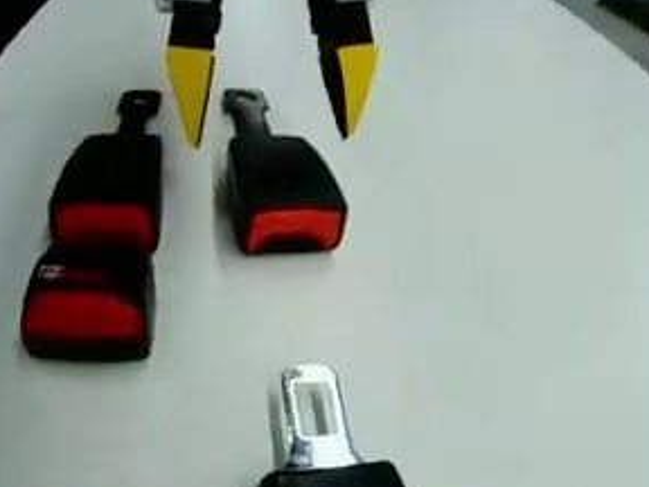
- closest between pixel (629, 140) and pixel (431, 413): Pixel (431, 413).
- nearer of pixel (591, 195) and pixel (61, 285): Pixel (61, 285).
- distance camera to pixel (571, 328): 10.1 in.
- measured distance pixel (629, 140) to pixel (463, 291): 17.8 in.
